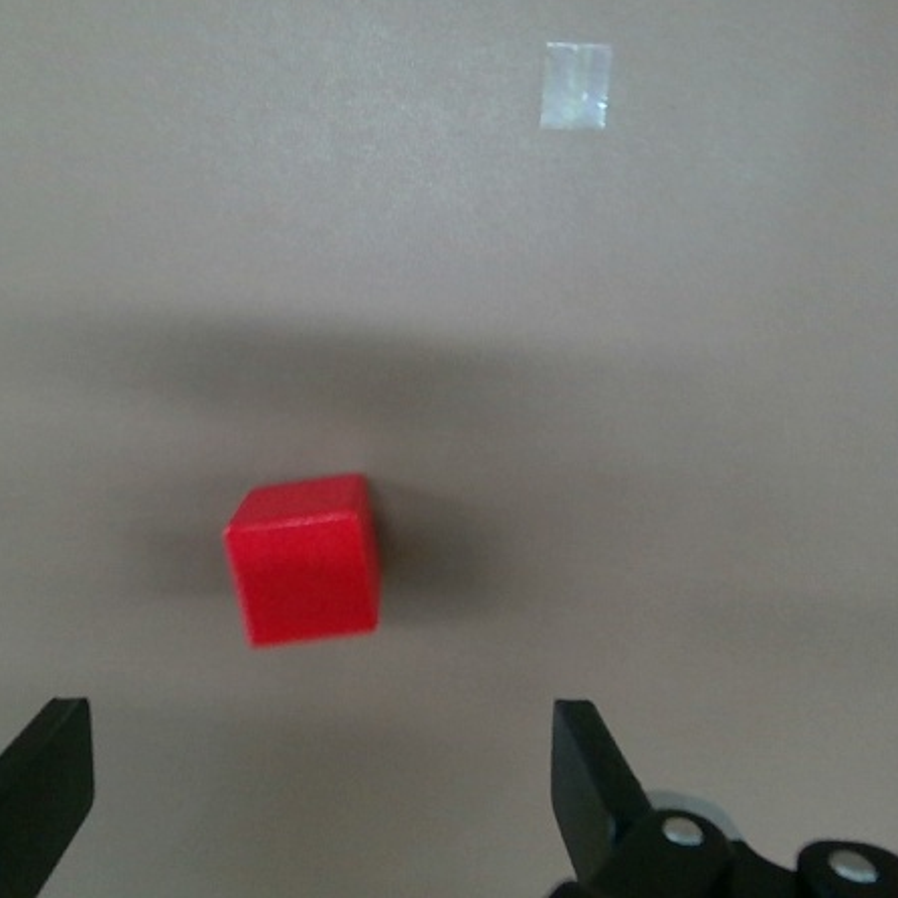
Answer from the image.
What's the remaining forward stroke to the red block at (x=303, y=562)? Roughly 12.1 cm.
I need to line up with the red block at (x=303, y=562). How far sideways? Around 1.5 cm left.
